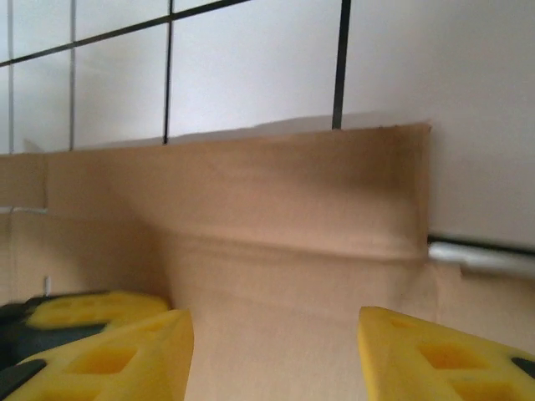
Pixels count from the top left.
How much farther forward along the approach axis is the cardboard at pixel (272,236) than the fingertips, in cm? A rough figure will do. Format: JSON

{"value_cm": 6}

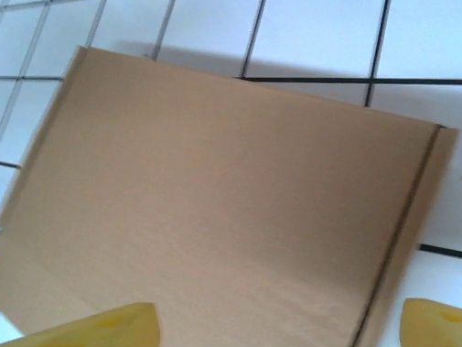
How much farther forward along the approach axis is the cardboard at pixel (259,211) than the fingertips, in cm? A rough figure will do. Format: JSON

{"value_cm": 9}

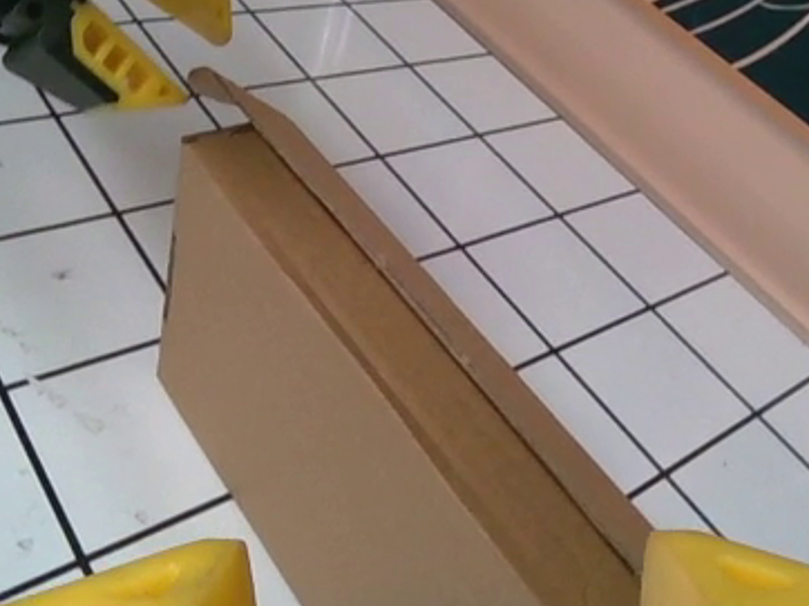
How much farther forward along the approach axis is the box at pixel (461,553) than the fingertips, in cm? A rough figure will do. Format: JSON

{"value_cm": 14}

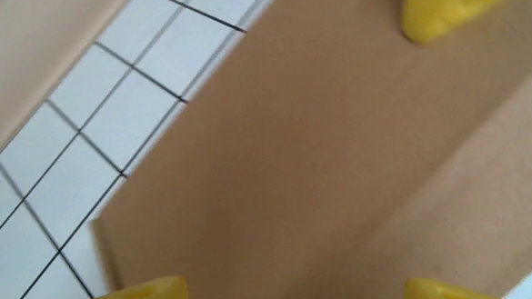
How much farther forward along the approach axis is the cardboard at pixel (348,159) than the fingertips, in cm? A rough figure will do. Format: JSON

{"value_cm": 8}

